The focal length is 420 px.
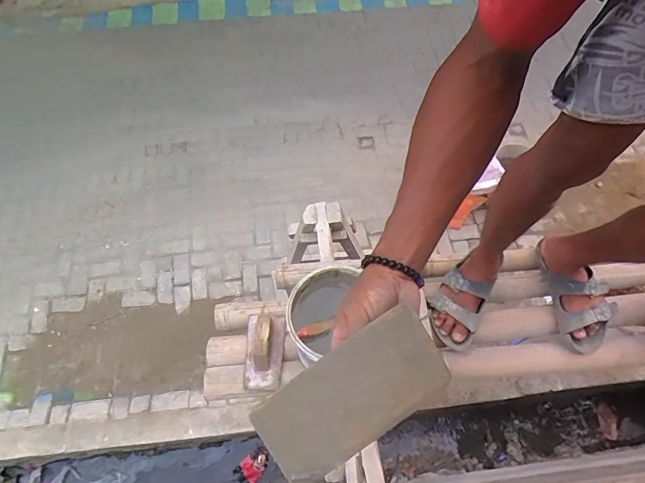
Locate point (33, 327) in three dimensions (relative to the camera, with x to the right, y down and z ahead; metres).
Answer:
(-1.469, 0.438, 2.114)

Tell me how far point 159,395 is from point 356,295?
1.970m

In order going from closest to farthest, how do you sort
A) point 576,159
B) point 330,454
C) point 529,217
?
point 330,454 < point 576,159 < point 529,217

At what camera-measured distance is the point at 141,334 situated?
2.165 m

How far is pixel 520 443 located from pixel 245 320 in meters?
1.992

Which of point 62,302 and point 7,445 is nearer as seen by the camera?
point 7,445

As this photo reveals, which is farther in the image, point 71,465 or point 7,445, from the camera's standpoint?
point 71,465

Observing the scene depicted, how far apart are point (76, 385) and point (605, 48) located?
2.383 meters

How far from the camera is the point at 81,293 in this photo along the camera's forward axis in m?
2.208

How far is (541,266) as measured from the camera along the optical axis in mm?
938

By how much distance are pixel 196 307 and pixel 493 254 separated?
184.4cm

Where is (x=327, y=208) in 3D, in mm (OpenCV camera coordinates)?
(12, -85, 1074)

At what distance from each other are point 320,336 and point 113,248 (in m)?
1.975

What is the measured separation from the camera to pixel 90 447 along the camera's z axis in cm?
191.1

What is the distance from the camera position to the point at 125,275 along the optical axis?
2.273 m

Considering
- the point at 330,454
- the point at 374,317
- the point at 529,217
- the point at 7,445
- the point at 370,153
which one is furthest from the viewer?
the point at 370,153

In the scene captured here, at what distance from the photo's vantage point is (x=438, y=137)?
40.0 centimetres

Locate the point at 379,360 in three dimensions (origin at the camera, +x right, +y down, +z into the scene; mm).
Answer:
(49, 103, 361)

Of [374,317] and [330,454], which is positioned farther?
[374,317]

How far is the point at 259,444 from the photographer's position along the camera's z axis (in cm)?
221.0

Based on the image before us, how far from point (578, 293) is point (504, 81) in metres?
0.645

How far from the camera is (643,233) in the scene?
64.8cm

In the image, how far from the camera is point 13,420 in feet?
6.265
